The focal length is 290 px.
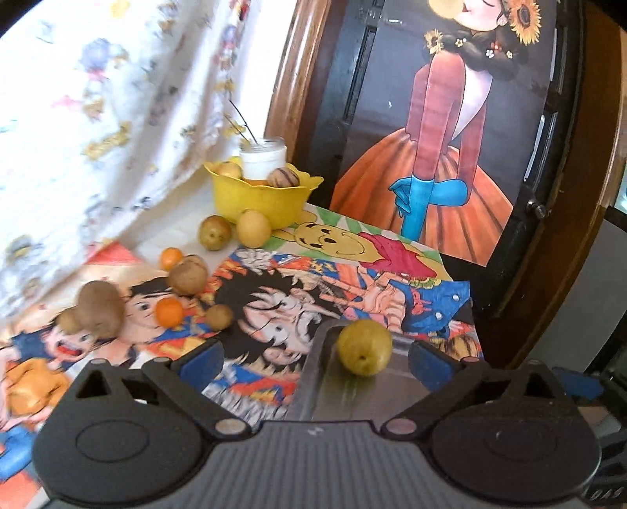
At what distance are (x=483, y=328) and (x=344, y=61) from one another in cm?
107.4

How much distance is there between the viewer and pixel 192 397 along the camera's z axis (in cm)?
7.0

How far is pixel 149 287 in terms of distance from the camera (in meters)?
0.305

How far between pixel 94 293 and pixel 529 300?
1079 millimetres

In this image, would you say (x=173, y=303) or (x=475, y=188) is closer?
(x=173, y=303)

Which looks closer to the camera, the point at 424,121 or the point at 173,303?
the point at 173,303

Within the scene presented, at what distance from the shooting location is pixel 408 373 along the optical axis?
0.931 feet

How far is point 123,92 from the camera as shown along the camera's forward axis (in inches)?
8.00

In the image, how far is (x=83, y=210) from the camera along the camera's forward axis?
0.713 feet

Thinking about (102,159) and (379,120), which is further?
(379,120)

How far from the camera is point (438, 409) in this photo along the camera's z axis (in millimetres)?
65

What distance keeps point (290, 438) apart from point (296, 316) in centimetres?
27.4

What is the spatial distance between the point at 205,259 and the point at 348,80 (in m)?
0.649

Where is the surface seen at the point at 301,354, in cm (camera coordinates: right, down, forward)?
(-1.4, 8.4, 28.3)

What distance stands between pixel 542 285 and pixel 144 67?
3.521 feet

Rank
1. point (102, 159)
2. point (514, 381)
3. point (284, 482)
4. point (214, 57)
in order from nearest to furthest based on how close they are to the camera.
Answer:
1. point (284, 482)
2. point (514, 381)
3. point (102, 159)
4. point (214, 57)

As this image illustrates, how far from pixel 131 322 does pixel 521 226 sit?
1.083m

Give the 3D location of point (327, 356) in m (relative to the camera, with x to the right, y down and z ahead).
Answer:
(0.012, 0.085, 0.280)

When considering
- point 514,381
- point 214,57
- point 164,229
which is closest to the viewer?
point 514,381

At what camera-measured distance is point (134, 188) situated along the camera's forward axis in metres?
0.311

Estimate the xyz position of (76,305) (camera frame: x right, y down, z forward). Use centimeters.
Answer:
(-22.3, 3.2, 20.0)

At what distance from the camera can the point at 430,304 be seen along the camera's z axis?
1.287 feet

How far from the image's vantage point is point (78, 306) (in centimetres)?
19.9
